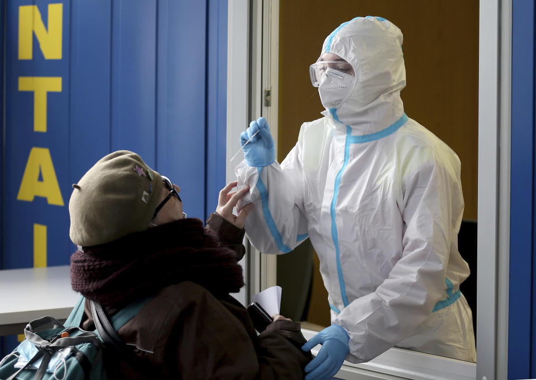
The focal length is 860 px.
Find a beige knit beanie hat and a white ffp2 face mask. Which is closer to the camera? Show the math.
Beige knit beanie hat: pixel (113, 200), depth ≈ 189.5 cm
White ffp2 face mask: pixel (335, 88), depth ≈ 246.0 cm
Compare the depths: 189.5 < 246.0
Answer: beige knit beanie hat
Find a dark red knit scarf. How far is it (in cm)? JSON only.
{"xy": [154, 263], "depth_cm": 192.8}
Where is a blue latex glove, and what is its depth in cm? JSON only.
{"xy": [258, 144], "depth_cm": 249.9}
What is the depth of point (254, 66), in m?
2.997
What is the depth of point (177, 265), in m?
1.956
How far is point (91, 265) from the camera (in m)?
1.933
